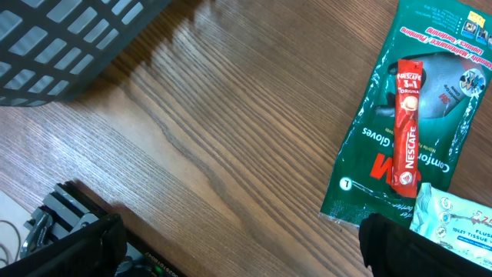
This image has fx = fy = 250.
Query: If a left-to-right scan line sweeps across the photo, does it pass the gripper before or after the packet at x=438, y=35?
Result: before
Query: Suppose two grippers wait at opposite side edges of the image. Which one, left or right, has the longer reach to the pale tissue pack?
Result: left
